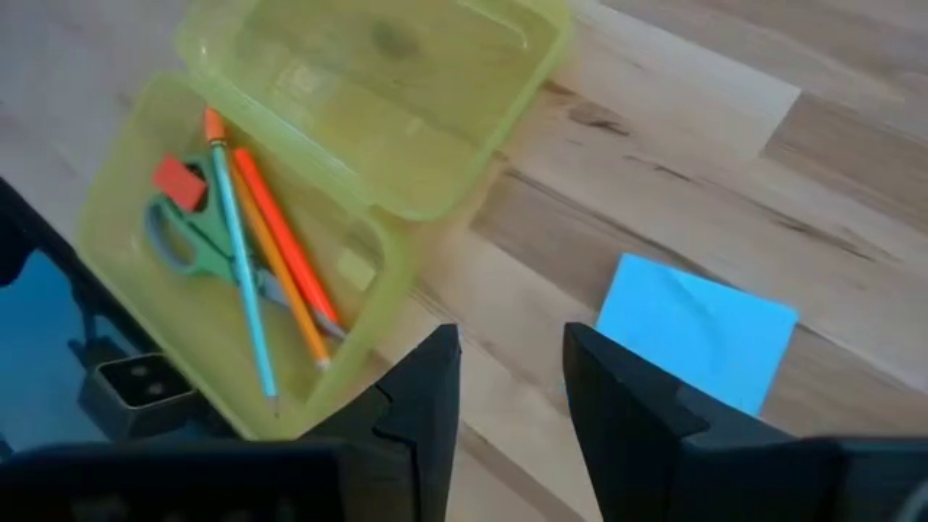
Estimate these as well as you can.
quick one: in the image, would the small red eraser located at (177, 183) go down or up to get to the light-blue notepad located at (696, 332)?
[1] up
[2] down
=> 2
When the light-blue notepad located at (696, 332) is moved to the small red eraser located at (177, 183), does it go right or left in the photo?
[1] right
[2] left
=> 2
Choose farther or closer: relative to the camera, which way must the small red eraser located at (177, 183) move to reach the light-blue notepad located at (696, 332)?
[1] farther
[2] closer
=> 2
